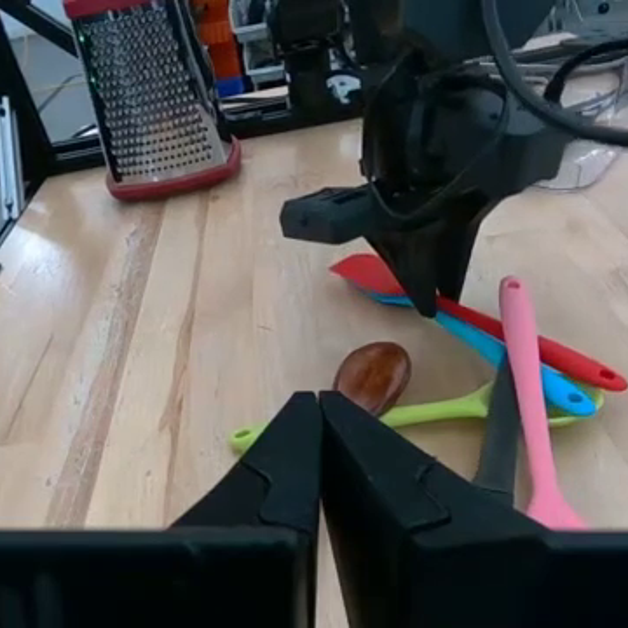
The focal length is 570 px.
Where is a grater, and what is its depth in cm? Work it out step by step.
Position in the image: (149, 95)
Opposite edges: (93, 104), (212, 76)
Apparent size = sqrt((212 - 93)^2 + (104 - 76)^2) = 122 px
True size: about 12.8 cm
Depth = focal length * true size / apparent size = 570 * 12.8 / 122 = 59.8 cm
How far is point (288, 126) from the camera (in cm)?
71.7
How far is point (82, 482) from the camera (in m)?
0.34
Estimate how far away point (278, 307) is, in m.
0.43
